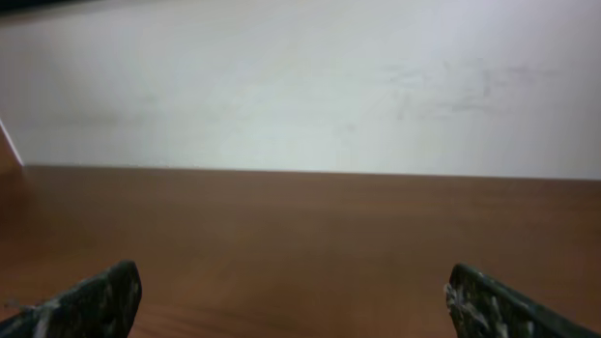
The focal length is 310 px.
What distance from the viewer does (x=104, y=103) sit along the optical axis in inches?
29.17

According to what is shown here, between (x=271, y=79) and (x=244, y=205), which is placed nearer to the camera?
(x=244, y=205)

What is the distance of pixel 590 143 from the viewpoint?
1.702ft

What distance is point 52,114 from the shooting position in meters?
0.800

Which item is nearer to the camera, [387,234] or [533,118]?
[387,234]

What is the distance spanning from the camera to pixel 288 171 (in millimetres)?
686

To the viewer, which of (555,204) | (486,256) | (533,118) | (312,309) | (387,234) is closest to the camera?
(312,309)

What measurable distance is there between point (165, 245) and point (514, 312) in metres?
0.485

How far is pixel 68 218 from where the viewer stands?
577 mm

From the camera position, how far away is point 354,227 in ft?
1.555

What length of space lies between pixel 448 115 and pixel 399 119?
8.4 cm

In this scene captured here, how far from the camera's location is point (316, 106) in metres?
0.613

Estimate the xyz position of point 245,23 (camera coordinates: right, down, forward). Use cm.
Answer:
(-10.3, -27.3, 58.5)

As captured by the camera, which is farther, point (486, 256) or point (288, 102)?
point (288, 102)

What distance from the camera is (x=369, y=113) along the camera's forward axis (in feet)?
1.942

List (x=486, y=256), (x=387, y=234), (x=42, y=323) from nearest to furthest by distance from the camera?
(x=42, y=323) → (x=486, y=256) → (x=387, y=234)

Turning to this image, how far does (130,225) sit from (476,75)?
0.641 metres

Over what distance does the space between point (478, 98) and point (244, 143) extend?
1.492 ft

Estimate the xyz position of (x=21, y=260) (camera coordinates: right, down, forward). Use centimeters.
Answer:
(-42.8, 14.0, 47.0)

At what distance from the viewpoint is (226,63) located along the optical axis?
2.047ft

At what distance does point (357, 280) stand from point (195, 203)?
13.78 inches

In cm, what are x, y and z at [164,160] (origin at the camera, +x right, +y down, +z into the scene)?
(-33.3, -2.0, 76.1)

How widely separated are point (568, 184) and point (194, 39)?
0.728m
